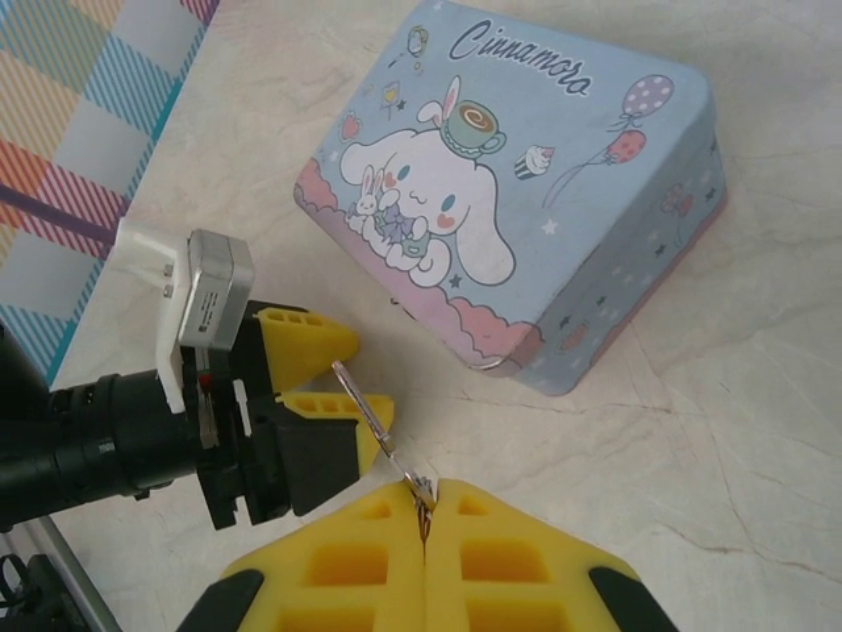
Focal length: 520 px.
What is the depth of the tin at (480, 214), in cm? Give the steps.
True size ≈ 12.9 cm
Edges: (403, 308), (618, 49)
Apparent size = sqrt((618 - 403)^2 + (308 - 49)^2) = 337 px
Depth = focal length * true size / apparent size = 520 * 12.9 / 337 = 19.9 cm
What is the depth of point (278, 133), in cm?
46.5
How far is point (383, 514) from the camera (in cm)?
8.0
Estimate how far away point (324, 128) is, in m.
0.42
